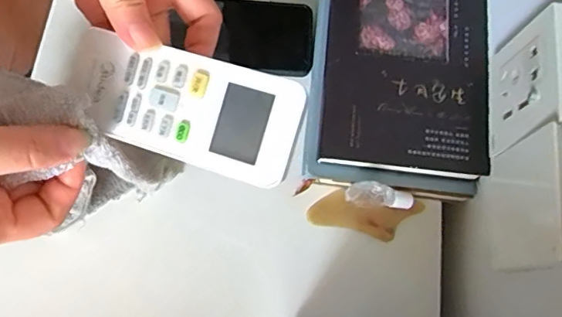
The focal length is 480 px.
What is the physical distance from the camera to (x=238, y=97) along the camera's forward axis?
240 mm

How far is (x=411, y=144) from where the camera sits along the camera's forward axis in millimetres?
392

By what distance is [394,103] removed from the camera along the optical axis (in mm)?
402

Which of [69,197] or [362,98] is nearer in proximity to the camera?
[69,197]

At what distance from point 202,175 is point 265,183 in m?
0.181

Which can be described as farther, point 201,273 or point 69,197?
point 201,273

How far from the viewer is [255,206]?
1.331ft

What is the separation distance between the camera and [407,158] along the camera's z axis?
0.388 meters

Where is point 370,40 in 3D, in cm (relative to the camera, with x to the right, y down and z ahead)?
(7.8, -10.3, 42.0)

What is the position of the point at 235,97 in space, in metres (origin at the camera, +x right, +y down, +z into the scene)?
(-0.023, -0.031, 0.240)

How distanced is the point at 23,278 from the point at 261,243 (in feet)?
0.618

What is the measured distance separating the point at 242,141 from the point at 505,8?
379mm

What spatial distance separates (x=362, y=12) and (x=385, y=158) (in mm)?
136

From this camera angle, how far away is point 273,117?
0.236 meters

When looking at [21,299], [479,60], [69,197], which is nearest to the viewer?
[69,197]

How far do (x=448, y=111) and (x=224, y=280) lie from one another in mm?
233

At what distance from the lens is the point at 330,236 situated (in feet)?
1.317

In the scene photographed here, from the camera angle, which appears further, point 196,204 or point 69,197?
point 196,204

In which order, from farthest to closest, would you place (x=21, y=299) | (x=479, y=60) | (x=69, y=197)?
(x=479, y=60) → (x=21, y=299) → (x=69, y=197)

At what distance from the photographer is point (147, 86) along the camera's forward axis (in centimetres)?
25.0

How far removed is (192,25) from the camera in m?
0.270

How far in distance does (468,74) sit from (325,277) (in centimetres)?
21.3

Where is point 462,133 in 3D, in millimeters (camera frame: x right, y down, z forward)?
(149, -21, 395)
